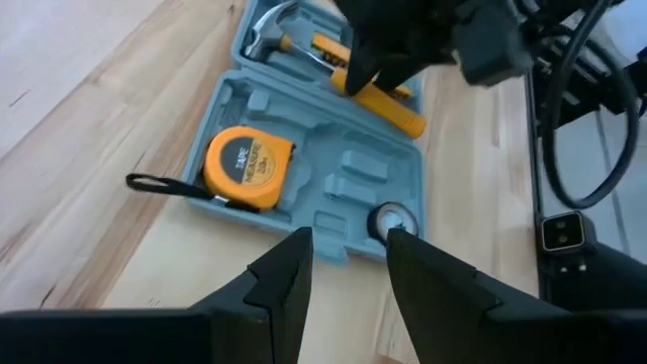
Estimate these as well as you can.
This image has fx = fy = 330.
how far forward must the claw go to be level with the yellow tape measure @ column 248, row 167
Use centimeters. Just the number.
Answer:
13.1
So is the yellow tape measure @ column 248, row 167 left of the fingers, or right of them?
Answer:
left
